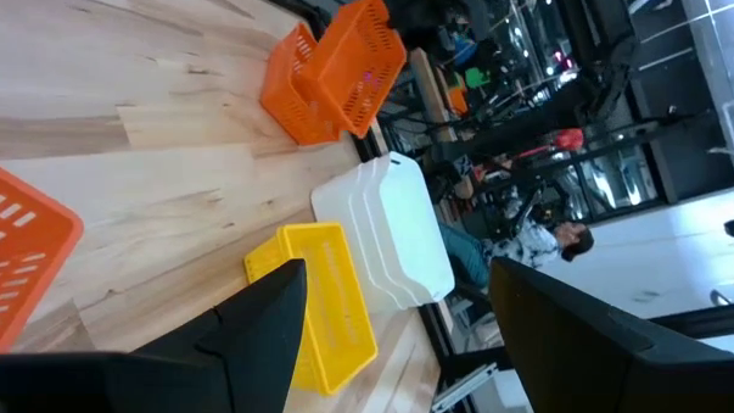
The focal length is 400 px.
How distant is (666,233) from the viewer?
3.69 metres

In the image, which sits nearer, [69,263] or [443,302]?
[69,263]

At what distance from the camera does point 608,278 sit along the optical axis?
3.81 meters

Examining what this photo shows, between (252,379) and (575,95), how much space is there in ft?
2.17

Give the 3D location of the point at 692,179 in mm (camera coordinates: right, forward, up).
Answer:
(3046, 3698, 252)

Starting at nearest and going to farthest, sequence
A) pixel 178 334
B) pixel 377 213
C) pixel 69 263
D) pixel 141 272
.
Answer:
pixel 178 334 < pixel 69 263 < pixel 141 272 < pixel 377 213

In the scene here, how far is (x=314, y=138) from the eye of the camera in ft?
1.75

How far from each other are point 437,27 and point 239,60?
0.854 feet

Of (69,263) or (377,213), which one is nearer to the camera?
(69,263)

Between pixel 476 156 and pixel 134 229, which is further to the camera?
pixel 476 156

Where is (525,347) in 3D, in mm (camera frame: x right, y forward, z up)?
(35, 86, -31)

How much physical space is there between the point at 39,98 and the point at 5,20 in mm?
52

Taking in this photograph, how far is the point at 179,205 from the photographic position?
1.083 ft

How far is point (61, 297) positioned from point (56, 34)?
0.19 m

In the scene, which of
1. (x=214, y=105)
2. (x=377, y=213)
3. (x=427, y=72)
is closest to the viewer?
(x=214, y=105)

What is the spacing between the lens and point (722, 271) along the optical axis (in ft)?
11.35

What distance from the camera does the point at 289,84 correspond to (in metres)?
0.47

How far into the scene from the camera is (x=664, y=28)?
139.04 inches

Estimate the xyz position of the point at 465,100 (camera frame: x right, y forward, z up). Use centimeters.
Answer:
(56.5, 227.0, 60.9)

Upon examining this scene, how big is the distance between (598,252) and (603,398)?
4.44 metres

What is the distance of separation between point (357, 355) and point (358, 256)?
124mm

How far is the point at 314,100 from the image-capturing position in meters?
0.49

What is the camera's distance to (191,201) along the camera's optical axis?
13.55 inches
